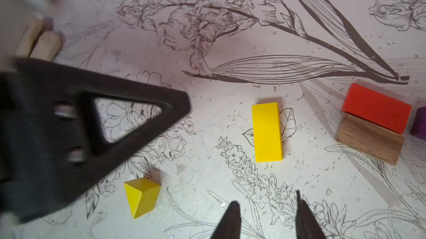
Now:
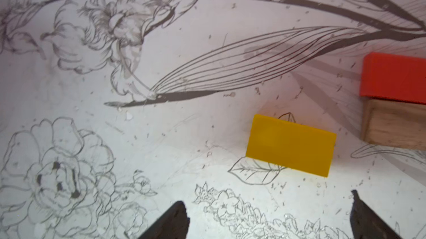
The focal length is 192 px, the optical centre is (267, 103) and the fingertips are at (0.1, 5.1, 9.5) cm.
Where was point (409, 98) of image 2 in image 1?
[371, 119]
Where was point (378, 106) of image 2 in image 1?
[348, 118]
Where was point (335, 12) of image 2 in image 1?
[338, 52]
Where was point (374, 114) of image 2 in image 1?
[343, 122]
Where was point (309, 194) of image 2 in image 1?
[290, 165]
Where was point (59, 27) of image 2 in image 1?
[170, 21]
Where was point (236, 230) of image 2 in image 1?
[236, 174]
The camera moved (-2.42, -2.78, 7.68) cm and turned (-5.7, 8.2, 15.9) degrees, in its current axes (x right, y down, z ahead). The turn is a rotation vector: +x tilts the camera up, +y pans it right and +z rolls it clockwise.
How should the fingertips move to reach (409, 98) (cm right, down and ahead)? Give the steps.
Same point in image 1: (371, 119)
Lens distortion: small
Corrected for the turn = (371, 119) rotated by (5.7, -8.2, -15.9) degrees = (336, 76)
Shift in x = 336 − 409 = -73 px
Pixels from centre = 336 − 267 = 69 px
Depth = (focal length × move right − pixels from centre × move ahead) ÷ shift = (192 × (-2.42) − 69 × 7.68) ÷ (-73) = (-464.64 − 529.92) ÷ (-73) = -994.56 ÷ (-73) = 13.6 cm
Right of the camera = (x − centre x) × depth ÷ focal length = (409 − 267) × 13.6 ÷ 192 = 10.1 cm
Down from the camera = (y − centre y) × depth ÷ focal length = (98 − 103) × 13.6 ÷ 192 = -0.4 cm
Offset = (right, down, depth) − fingertips = (10.1, -0.4, 13.6) − (0.1, 5.1, 9.5) = (10.0, -5.5, 4.1) cm
Between the fingers? no
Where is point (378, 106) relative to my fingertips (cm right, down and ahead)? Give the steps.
Same point in image 1: (348, 118)
Lens distortion: small
Corrected for the turn = (348, 118) rotated by (5.7, -8.2, -15.9) degrees = (316, 81)
Shift in x = 316 − 378 = -62 px
Pixels from centre = 316 − 267 = 49 px
Depth = (focal length × move right − pixels from centre × move ahead) ÷ shift = (192 × (-2.42) − 49 × 7.68) ÷ (-62) = (-464.64 − 376.32) ÷ (-62) = -840.96 ÷ (-62) = 13.6 cm
Right of the camera = (x − centre x) × depth ÷ focal length = (378 − 267) × 13.6 ÷ 192 = 7.9 cm
Down from the camera = (y − centre y) × depth ÷ focal length = (106 − 103) × 13.6 ÷ 192 = 0.2 cm
Offset = (right, down, depth) − fingertips = (7.9, 0.2, 13.6) − (0.1, 5.1, 9.5) = (7.8, -4.9, 4.1) cm
Between the fingers? no
